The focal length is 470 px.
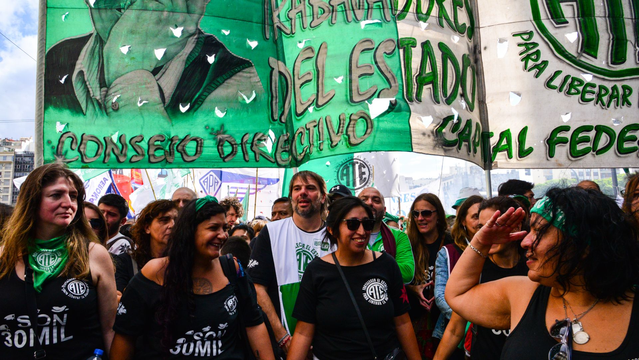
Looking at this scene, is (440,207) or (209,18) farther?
(209,18)

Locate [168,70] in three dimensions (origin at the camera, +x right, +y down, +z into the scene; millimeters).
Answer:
(-1857, -1344, 5754)

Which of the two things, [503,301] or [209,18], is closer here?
[503,301]

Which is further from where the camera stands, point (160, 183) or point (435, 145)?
point (160, 183)

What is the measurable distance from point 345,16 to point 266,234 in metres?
3.69

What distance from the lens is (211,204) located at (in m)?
2.53

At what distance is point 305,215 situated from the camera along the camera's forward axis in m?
3.37

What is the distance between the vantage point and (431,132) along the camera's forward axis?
5.74 meters

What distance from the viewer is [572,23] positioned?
20.3ft

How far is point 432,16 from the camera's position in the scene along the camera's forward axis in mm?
6090

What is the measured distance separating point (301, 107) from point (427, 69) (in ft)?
5.44

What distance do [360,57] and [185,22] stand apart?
88.3 inches

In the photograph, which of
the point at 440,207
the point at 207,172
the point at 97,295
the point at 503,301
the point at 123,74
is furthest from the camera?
the point at 207,172

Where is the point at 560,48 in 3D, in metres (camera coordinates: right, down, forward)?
(3.15, -1.71, 6.11)

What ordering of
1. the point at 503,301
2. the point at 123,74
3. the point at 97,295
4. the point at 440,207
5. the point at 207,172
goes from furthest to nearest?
the point at 207,172 → the point at 123,74 → the point at 440,207 → the point at 97,295 → the point at 503,301

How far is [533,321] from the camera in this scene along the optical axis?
63.8 inches

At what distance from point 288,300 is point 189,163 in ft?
9.76

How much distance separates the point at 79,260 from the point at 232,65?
4.16 metres

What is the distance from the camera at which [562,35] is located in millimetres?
6160

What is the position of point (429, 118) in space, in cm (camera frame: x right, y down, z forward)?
(136, -75, 575)

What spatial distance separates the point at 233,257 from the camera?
105 inches

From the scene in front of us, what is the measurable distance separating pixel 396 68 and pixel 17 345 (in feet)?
16.0

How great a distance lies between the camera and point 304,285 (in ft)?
8.89
